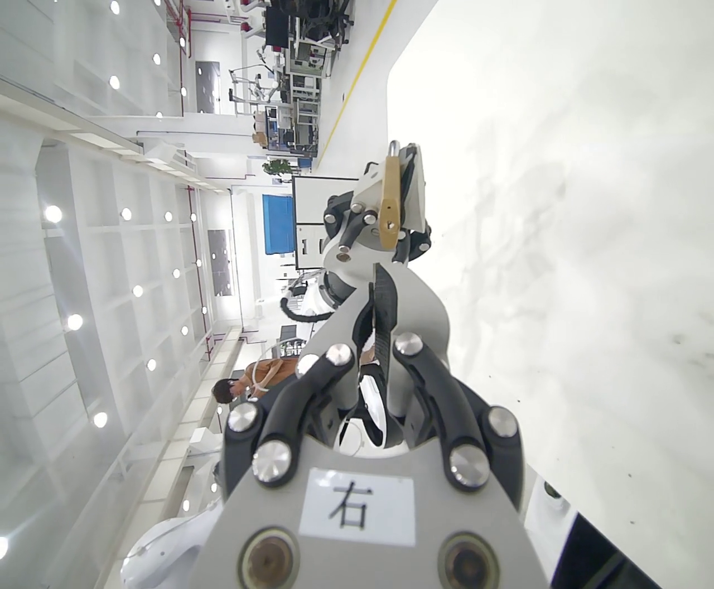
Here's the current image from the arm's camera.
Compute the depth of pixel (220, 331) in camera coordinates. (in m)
approximately 5.886 m

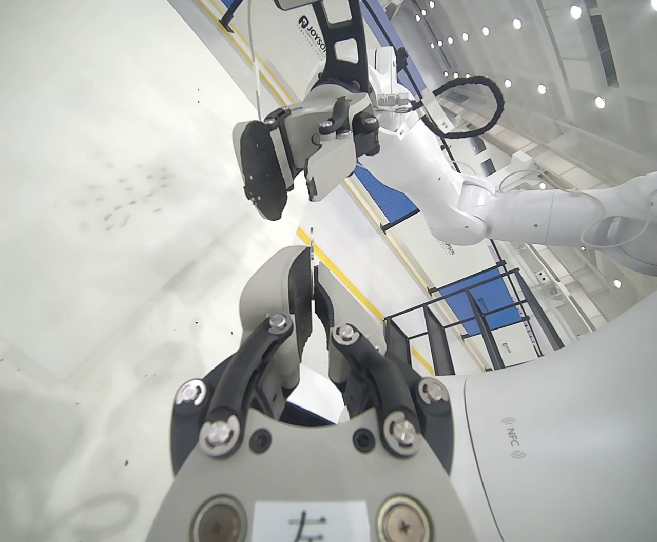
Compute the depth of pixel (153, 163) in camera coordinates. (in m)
approximately 0.263 m

